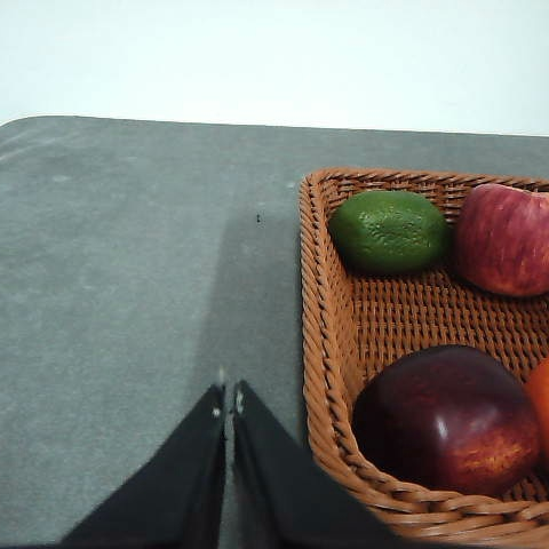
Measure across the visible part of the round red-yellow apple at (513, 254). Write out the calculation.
Real size ≈ 6.5 cm
Edge pixels: (507, 294), (523, 190)
Size in the image = sqrt((523 - 507)^2 + (294 - 190)^2) = 105 px
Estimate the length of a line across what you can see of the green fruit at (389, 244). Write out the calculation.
Real size ≈ 5.6 cm
Edge pixels: (389, 191), (389, 273)
Size in the image = 273 - 191 = 82 px
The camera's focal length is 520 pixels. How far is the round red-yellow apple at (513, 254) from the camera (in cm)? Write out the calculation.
Distance from the camera = focal length * real size / size in the image = 520 * 6.5 / 105 = 32.2 cm
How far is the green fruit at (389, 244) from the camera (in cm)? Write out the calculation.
Distance from the camera = focal length * real size / size in the image = 520 * 5.6 / 82 = 35.5 cm
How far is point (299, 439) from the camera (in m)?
0.261
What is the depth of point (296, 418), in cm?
27.3
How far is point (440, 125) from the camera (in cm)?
70.0
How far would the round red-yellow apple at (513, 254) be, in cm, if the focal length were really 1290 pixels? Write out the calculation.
Distance from the camera = focal length * real size / size in the image = 1290 * 6.5 / 105 = 79.9 cm
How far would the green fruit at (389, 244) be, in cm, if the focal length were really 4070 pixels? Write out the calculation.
Distance from the camera = focal length * real size / size in the image = 4070 * 5.6 / 82 = 278.0 cm
